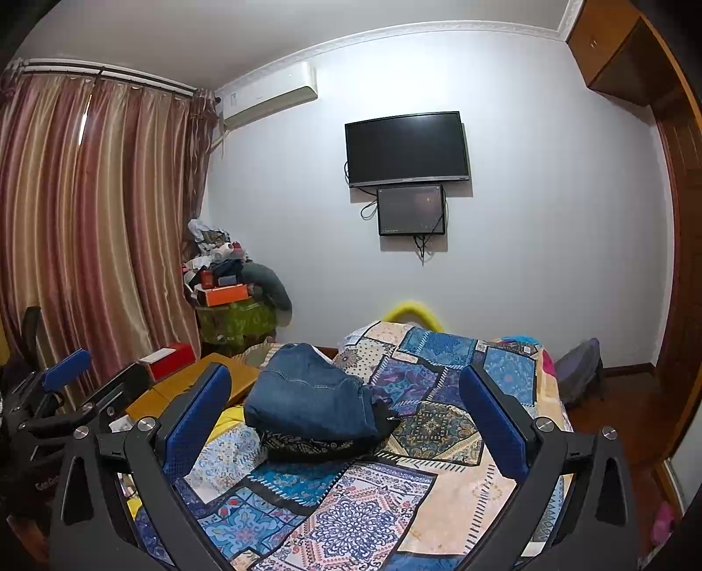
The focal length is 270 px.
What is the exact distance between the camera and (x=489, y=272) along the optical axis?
56.61 inches

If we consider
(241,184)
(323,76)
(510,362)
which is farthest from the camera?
(241,184)

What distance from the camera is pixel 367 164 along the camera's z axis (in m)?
1.513

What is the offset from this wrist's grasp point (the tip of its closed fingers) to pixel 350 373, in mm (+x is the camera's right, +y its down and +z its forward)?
(24, 213, 665)

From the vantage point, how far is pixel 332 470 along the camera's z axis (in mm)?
474

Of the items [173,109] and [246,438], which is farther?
[173,109]

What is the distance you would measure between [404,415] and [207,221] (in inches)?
87.68

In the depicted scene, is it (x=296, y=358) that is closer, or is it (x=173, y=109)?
(x=296, y=358)

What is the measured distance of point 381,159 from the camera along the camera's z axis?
1.476 metres

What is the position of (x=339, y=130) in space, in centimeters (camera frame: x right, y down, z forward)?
(-2.0, -106.9, 158.5)

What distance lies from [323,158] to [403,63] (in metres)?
0.907

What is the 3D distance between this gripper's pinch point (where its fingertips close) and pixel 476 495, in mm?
436

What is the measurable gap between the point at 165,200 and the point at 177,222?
201 mm

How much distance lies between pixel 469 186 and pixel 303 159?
1115 mm

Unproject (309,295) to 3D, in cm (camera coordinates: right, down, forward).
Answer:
(-22.9, 3.4, 191.1)

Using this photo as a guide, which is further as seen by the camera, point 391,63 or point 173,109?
point 173,109

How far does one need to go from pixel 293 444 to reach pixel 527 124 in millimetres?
1933

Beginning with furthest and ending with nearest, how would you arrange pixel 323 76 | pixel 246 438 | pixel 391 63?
pixel 323 76 > pixel 391 63 > pixel 246 438

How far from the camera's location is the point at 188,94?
163.5cm

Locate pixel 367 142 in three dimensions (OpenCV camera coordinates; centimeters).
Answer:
(15.4, -90.9, 148.1)

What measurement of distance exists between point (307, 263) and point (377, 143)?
3.050 ft

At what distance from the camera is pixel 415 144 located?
4.536 ft

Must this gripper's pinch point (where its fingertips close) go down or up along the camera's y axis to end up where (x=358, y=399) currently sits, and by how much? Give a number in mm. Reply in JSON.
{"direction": "down", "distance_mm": 176}

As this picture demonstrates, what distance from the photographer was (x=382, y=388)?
73.3 cm

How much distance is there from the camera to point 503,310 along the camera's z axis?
144.3 cm

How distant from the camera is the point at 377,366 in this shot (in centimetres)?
82.2

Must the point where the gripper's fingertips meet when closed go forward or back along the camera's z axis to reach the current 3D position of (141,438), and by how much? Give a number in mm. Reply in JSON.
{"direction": "back", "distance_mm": 70}
